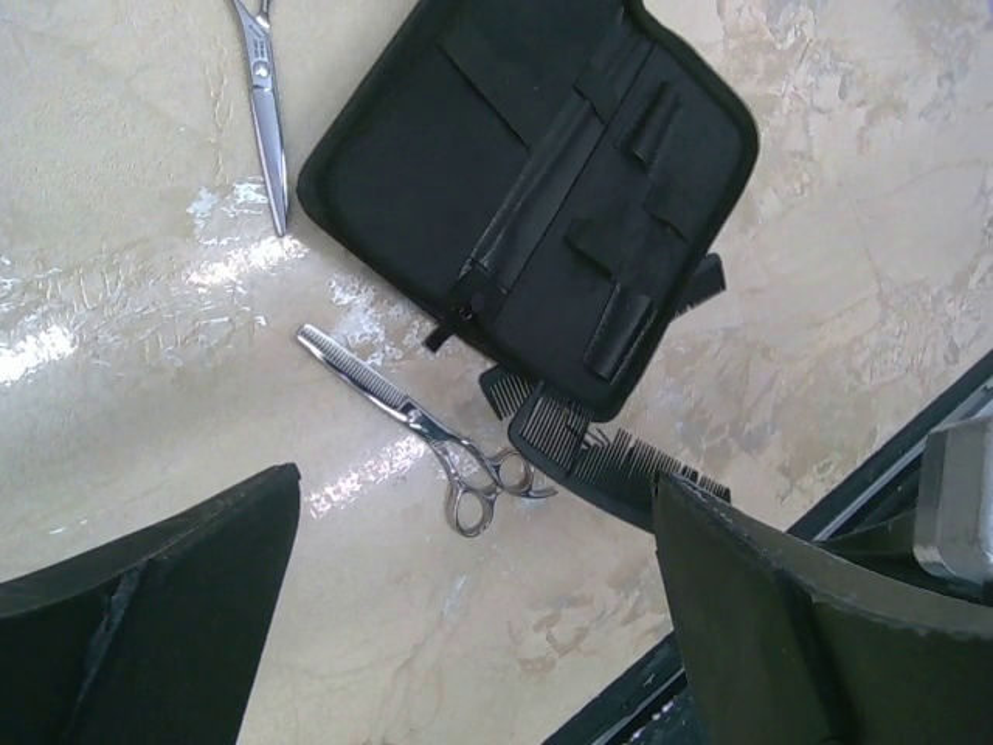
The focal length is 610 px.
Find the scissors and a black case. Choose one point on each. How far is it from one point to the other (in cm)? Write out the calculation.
Scissors: pixel (346, 365), depth ~ 29.2 cm
Black case: pixel (536, 163), depth ~ 32.0 cm
Offset in the image plane ~ 14.2 cm
Depth offset = 32.0 - 29.2 = 2.8 cm
Distance = sqrt(offset in the image plane**2 + depth offset**2) = sqrt(14.2**2 + 2.8**2) = 14.5 cm
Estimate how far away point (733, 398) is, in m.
0.41
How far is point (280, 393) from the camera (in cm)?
28.4
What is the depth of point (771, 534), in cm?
9.9
